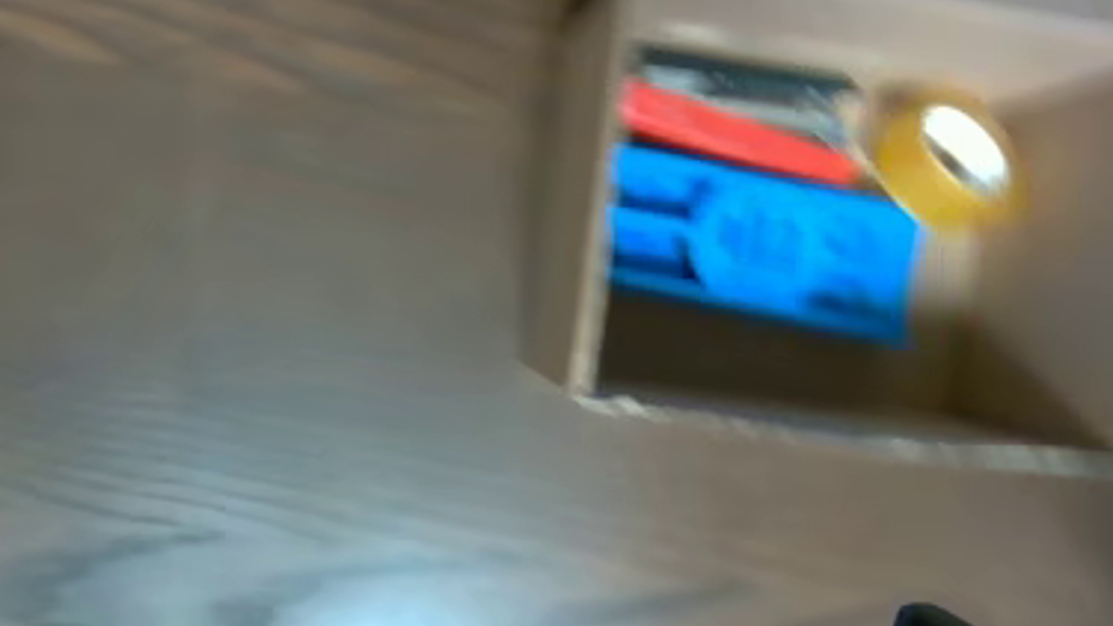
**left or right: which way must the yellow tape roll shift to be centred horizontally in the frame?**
left

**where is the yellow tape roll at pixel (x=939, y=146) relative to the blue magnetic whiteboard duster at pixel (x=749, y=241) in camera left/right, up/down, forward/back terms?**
3.1 inches right, 1.5 inches up, 0.3 inches forward

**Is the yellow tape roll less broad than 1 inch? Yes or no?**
no

